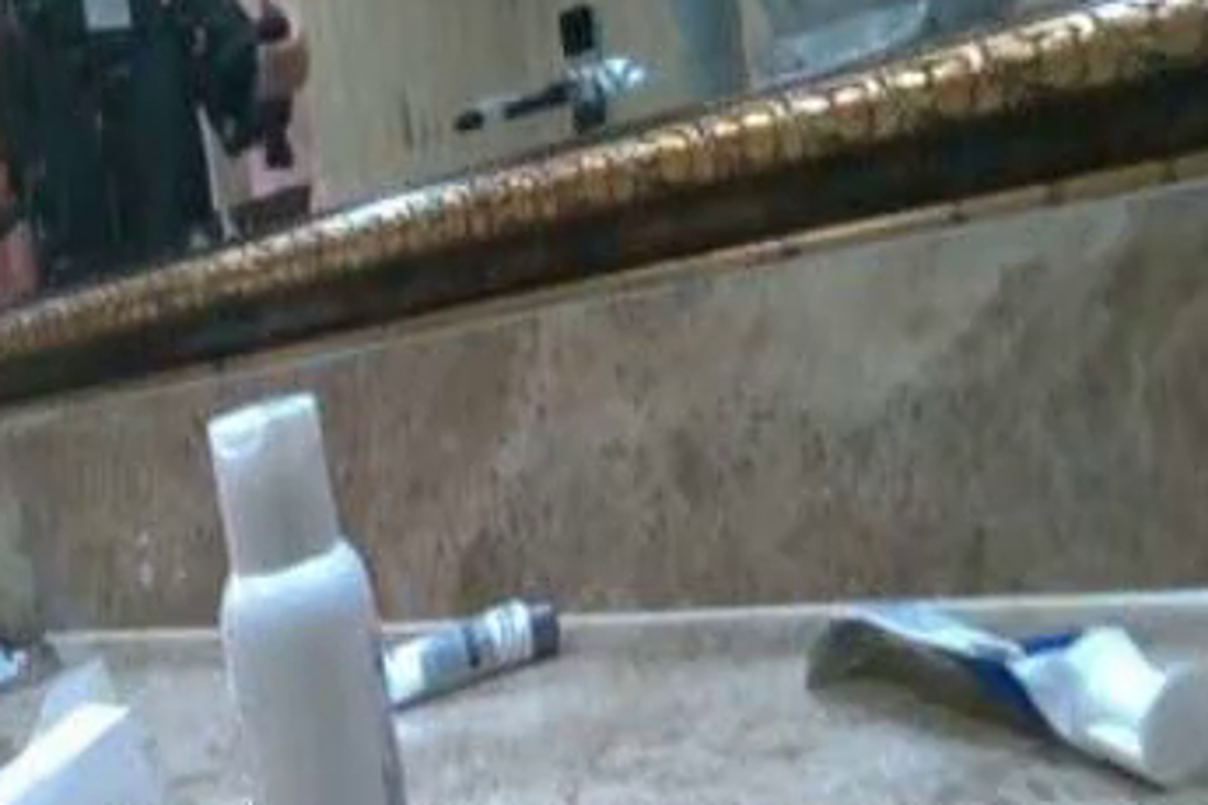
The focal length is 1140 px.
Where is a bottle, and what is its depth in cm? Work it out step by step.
Location: (302, 635)
Edges: (246, 735), (391, 711)
Apparent size = √((391 - 246)² + (735 - 711)²) = 147 px
Actual size ≈ 3.7 cm
Depth = focal length × actual size / apparent size = 1140 × 3.7 / 147 = 28.7 cm
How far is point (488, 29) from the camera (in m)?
2.98
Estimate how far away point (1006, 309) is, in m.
0.47
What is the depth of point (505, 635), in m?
0.55
